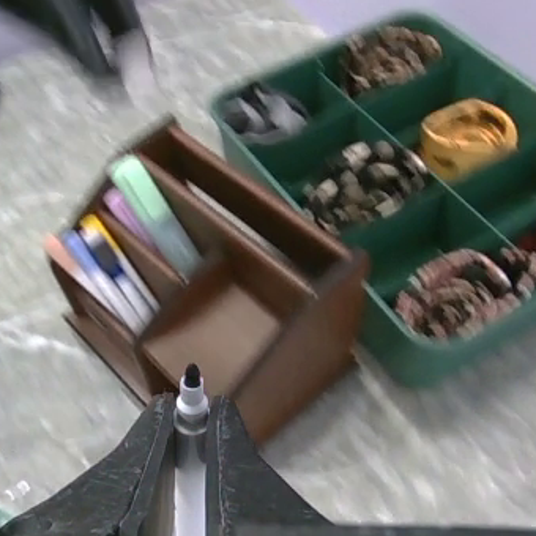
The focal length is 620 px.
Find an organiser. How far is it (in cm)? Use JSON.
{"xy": [268, 309], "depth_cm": 41.1}
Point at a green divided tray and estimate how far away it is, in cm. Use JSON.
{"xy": [495, 204], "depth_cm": 53.5}
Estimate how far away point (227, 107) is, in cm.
53.3
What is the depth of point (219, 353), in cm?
39.8
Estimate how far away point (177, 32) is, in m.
0.74
